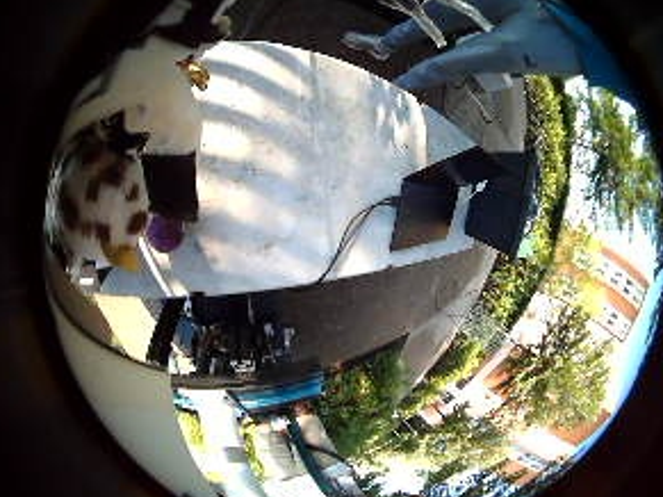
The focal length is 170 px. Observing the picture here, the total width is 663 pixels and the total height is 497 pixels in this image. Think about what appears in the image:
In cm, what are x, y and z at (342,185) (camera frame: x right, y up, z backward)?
(2.5, 15.0, -39.7)

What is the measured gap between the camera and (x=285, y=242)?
40.8cm

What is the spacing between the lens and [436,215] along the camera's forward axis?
0.566 m

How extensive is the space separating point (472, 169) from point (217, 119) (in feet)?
2.049

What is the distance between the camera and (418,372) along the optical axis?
3510 millimetres

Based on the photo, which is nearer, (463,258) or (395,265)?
(395,265)

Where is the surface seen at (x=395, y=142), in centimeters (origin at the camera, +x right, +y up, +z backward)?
(17.1, 29.1, -39.6)

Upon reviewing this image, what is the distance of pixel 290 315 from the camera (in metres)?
1.151

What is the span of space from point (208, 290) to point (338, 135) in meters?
0.488

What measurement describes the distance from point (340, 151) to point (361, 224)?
19.6 cm

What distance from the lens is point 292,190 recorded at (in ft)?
1.179

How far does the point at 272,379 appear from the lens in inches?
12.92

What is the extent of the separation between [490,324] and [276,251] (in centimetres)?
501.5

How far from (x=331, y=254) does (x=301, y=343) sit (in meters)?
1.152

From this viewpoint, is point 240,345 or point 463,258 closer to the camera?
point 240,345

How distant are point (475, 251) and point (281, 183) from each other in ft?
9.158

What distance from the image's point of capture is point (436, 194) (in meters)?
0.523

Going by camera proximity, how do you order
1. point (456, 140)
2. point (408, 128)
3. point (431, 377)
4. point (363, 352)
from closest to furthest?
point (408, 128)
point (456, 140)
point (363, 352)
point (431, 377)

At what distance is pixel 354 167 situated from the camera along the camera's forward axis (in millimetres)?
387

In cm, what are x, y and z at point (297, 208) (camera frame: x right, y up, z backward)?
(-7.9, 8.8, -38.0)

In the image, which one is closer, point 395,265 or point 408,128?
point 408,128

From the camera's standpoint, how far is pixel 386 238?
0.529 m

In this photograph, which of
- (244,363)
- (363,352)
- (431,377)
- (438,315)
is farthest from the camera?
(431,377)
